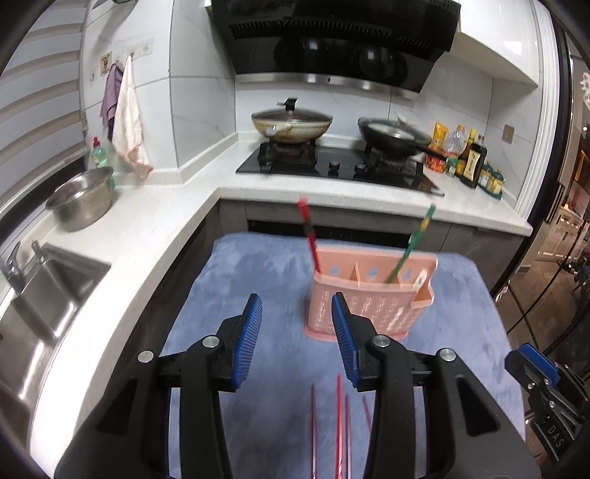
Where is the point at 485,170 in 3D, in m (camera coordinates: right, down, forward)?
(0.995, -0.361, 0.838)

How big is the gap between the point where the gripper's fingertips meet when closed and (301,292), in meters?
0.30

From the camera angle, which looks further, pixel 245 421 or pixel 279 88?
pixel 279 88

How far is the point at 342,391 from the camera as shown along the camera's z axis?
27.5 cm

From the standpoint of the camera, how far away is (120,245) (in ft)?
1.34

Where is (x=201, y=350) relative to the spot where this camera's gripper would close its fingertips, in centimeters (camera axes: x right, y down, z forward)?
(-3.4, 0.6, -6.0)

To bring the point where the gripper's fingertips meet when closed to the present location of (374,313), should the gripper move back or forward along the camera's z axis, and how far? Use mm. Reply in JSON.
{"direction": "forward", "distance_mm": 160}

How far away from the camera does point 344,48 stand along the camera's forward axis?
681 millimetres

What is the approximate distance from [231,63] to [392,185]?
0.92 metres

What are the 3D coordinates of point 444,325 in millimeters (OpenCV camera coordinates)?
(294, 171, 355)

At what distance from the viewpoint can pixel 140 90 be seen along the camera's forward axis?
463mm

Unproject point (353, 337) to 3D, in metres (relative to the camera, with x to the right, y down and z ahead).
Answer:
(0.023, 0.039, 0.082)

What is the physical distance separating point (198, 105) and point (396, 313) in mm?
855

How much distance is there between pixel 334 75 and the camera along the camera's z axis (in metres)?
0.82

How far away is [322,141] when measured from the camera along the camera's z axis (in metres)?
1.07

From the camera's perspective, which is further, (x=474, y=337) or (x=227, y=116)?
(x=227, y=116)

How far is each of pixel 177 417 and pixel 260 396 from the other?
5.30 inches

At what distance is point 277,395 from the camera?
26.9 cm

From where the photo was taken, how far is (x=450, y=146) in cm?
93.5

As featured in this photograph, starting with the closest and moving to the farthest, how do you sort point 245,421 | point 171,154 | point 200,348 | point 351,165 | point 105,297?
point 200,348
point 245,421
point 105,297
point 171,154
point 351,165

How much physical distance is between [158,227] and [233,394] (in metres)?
0.41

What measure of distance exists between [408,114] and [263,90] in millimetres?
754

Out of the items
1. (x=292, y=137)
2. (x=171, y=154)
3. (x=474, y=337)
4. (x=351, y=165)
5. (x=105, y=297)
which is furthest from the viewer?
(x=351, y=165)

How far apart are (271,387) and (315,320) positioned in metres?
0.12

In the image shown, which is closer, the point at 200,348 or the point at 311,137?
the point at 200,348

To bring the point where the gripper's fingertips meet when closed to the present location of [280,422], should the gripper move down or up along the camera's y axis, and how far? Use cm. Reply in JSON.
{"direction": "down", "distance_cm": 21.6}

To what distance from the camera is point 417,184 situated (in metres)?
0.74
